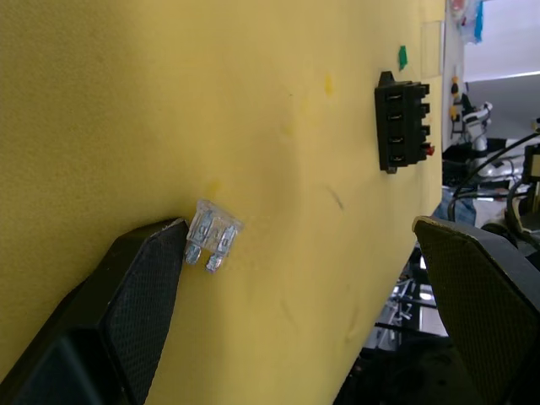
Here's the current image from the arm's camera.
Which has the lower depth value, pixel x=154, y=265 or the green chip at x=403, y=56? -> pixel x=154, y=265
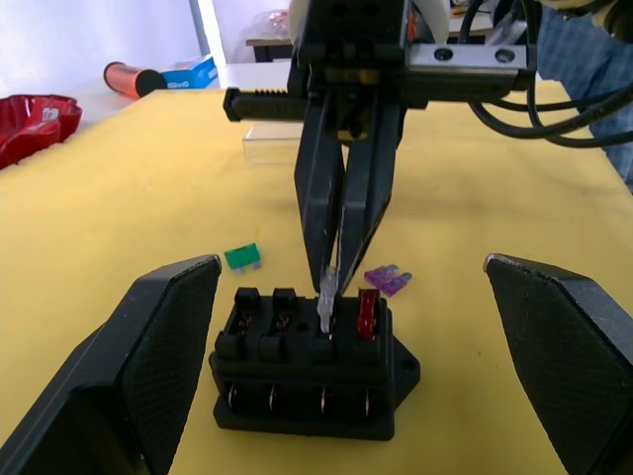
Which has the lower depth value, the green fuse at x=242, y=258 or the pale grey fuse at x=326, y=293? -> pale grey fuse
